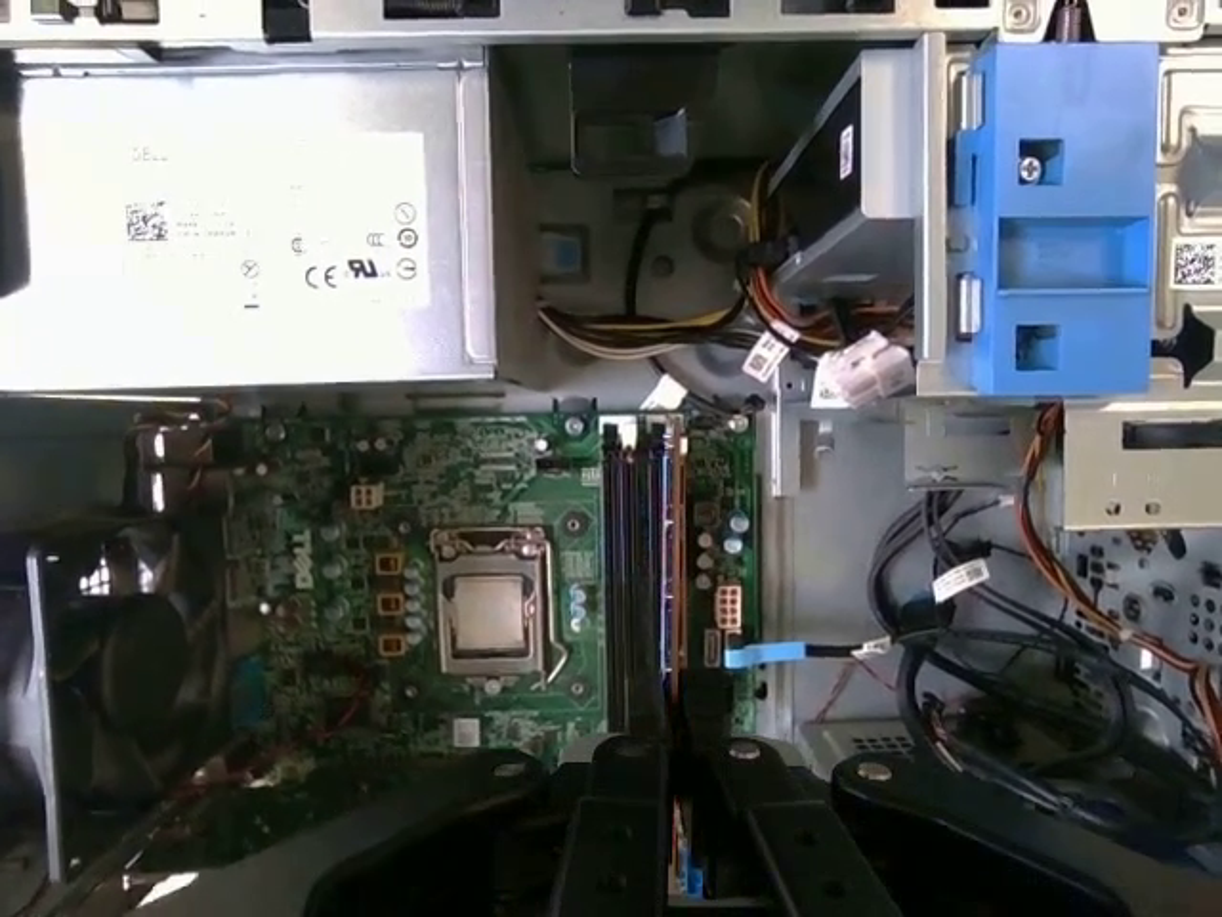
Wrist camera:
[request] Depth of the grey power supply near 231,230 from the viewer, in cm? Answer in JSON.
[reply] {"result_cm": 18.6}
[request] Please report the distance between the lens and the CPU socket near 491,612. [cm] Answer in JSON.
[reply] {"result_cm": 33.4}
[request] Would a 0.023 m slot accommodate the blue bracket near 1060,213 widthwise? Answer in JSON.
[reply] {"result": false}
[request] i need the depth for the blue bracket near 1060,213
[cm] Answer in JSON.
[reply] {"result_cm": 17.6}
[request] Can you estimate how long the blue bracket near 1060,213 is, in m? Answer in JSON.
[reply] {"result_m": 0.082}
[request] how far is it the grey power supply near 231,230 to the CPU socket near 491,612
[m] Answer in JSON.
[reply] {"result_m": 0.197}
